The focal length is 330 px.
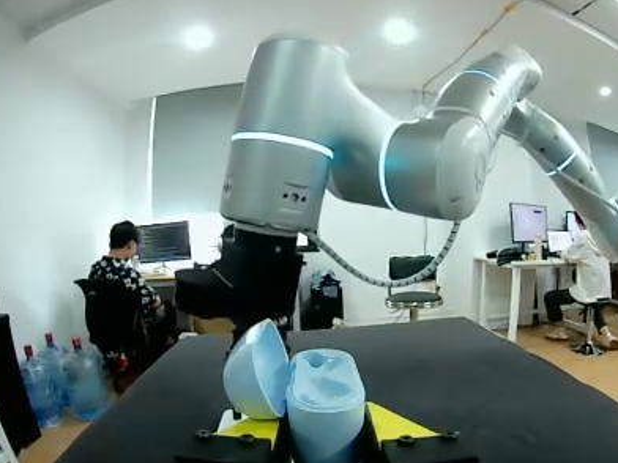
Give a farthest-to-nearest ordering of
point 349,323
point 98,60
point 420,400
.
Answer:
1. point 349,323
2. point 98,60
3. point 420,400

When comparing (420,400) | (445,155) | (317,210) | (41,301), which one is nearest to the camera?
(445,155)

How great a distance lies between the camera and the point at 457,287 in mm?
2733

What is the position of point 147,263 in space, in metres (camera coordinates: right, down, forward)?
(-1.402, 0.240, 2.633)

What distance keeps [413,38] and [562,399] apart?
266.8 centimetres

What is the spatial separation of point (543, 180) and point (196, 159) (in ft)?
11.277

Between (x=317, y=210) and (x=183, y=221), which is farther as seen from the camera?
(x=183, y=221)

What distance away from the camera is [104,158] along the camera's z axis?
2.571m

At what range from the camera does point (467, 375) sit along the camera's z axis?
41.1 centimetres

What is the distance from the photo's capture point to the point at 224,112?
2973 millimetres

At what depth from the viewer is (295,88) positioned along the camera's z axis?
0.864ft

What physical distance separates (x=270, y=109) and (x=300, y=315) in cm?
243.9

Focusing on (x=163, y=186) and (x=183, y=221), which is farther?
(x=163, y=186)

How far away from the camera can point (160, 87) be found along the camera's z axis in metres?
2.761

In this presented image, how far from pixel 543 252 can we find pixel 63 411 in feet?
11.922

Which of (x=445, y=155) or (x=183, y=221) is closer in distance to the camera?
(x=445, y=155)

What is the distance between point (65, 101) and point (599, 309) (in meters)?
4.527

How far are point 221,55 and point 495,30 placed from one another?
214.9 centimetres

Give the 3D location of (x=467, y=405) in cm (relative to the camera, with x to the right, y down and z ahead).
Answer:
(19.3, 20.6, 32.8)

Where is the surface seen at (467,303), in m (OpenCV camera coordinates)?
(1.427, 0.614, 2.699)

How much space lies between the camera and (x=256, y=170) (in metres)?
0.273

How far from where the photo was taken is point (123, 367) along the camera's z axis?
1.724 metres

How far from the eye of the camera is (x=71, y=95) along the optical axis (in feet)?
6.672
